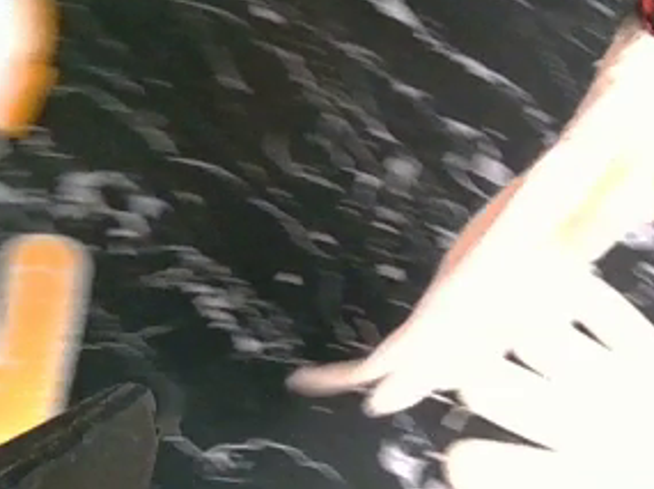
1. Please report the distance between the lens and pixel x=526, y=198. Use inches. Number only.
8.8
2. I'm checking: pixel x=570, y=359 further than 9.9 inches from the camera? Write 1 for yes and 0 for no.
1
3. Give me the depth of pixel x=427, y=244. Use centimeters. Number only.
44.2
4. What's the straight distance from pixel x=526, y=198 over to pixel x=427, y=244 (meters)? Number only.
0.219
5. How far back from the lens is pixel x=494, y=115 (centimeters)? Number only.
47.5
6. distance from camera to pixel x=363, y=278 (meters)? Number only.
0.430
